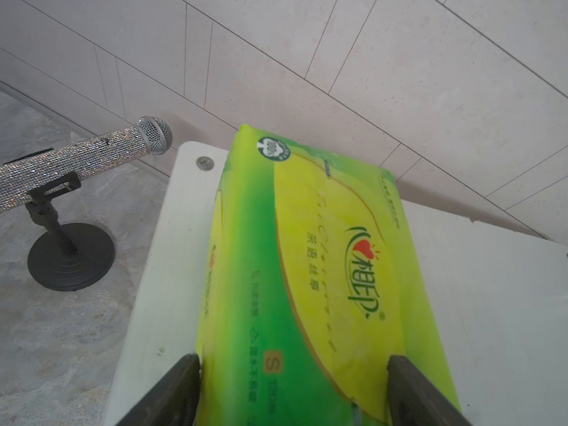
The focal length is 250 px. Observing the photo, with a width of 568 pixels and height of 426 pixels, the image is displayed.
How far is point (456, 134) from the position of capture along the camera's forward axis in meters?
0.324

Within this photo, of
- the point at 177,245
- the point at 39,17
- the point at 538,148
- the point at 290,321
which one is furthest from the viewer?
the point at 39,17

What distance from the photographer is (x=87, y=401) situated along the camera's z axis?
14.06 inches

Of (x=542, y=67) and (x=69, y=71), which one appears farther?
(x=69, y=71)

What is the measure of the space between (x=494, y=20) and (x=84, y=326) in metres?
0.640

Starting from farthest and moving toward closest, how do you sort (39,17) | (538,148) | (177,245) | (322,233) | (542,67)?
(39,17), (538,148), (542,67), (177,245), (322,233)

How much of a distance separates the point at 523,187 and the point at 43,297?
0.730 meters

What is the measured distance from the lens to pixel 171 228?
0.153 meters

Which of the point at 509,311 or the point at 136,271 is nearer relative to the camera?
the point at 509,311

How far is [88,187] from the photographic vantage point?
51.8 centimetres

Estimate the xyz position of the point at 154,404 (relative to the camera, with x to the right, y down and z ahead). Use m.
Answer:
(-0.035, 0.048, 0.067)

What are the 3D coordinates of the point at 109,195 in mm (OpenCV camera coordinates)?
(-351, -32, 523)

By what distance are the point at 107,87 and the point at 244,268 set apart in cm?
56.4

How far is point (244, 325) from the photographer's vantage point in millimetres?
78

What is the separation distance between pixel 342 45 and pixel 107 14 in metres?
0.350

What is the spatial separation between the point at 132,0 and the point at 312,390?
18.91 inches

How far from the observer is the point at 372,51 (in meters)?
0.297

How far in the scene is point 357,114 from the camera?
0.355m

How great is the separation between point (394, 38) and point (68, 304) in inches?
22.78

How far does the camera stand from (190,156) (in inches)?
7.29

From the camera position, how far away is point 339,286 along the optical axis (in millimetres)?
95

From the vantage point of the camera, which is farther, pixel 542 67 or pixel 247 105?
pixel 247 105

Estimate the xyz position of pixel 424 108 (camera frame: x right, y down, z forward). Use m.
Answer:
(0.180, -0.123, 0.318)
